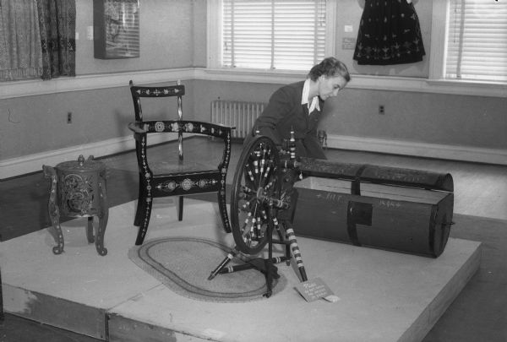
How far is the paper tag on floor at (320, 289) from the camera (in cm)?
336.3
